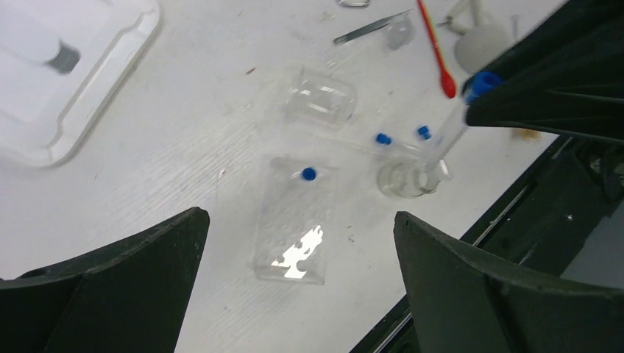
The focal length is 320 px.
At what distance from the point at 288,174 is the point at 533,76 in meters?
0.28

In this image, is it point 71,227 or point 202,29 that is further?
point 202,29

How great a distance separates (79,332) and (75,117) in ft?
1.07

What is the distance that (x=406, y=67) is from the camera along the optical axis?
17.09 inches

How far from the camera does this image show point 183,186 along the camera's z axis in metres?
0.35

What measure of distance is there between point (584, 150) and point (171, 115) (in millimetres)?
624

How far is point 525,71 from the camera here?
0.15 meters

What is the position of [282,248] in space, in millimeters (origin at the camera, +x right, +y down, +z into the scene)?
(-33, 80, 378)

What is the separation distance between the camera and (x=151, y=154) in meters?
0.34

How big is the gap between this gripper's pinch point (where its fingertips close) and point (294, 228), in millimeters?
237

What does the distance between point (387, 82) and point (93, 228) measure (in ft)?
1.27

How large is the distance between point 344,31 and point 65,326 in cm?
42.1

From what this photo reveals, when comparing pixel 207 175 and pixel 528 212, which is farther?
pixel 528 212

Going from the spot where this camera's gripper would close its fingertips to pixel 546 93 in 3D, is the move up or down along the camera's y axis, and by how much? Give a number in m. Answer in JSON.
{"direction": "up", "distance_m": 0.057}

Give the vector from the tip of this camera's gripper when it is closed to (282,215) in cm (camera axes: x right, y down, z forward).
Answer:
(-2.8, 2.4, 23.0)

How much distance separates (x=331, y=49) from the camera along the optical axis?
15.92 inches

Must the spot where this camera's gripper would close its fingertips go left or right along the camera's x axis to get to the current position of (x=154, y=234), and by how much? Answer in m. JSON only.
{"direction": "left", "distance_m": 0.046}

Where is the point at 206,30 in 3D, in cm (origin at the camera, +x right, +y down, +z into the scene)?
(-11.9, -17.2, 36.3)

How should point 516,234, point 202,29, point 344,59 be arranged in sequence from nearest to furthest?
1. point 202,29
2. point 344,59
3. point 516,234

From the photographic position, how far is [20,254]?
1.004 feet

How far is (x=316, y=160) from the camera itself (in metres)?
0.39

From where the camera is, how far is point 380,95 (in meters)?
0.42

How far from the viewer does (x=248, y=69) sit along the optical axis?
37.5 cm

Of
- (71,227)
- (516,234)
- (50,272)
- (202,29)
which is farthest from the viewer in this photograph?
(516,234)

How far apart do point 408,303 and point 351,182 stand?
180mm

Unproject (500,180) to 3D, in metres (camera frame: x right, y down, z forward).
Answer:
(0.284, 0.000, 0.472)
